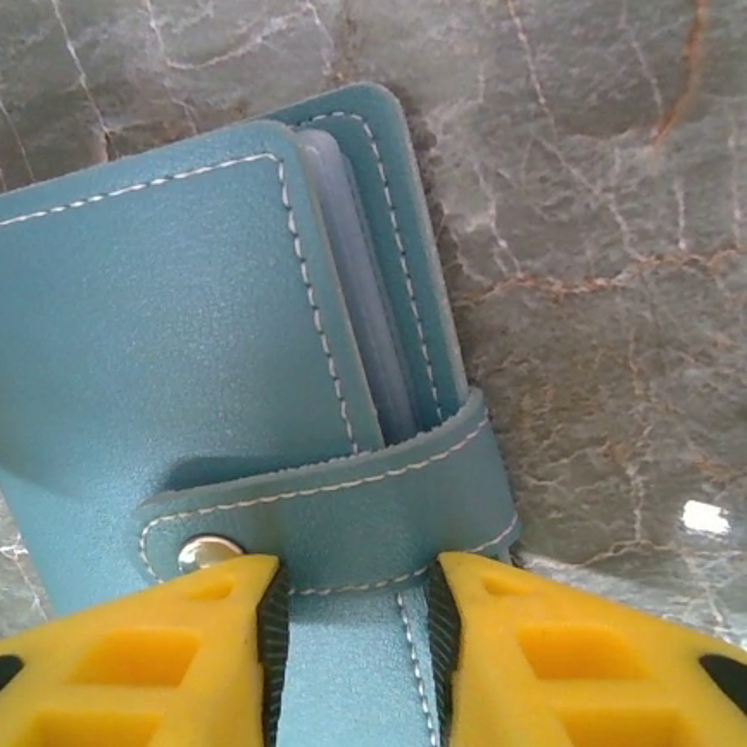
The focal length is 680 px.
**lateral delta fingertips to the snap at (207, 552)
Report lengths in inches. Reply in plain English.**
0.8 in to the left to line up with the snap at (207, 552).

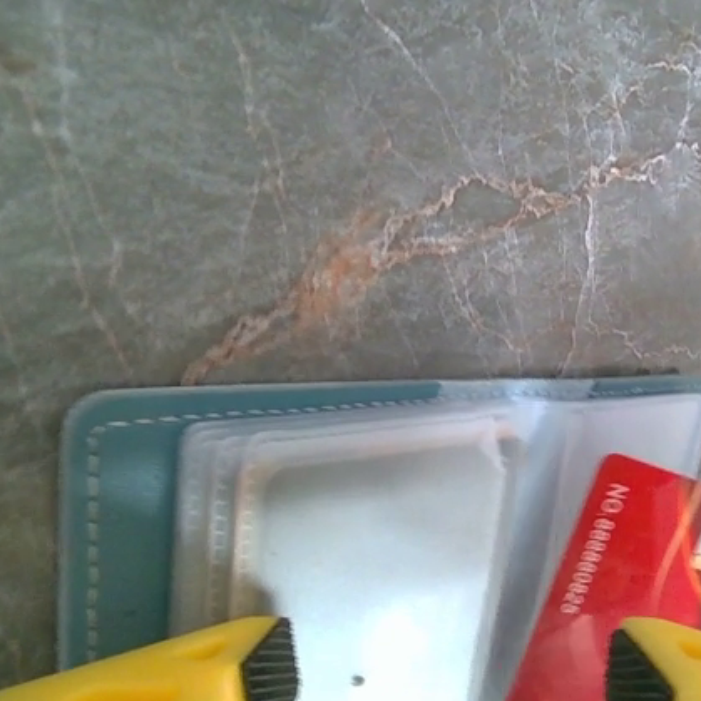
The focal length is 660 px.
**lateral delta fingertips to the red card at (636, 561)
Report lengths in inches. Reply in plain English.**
1.3 in to the right to line up with the red card at (636, 561).

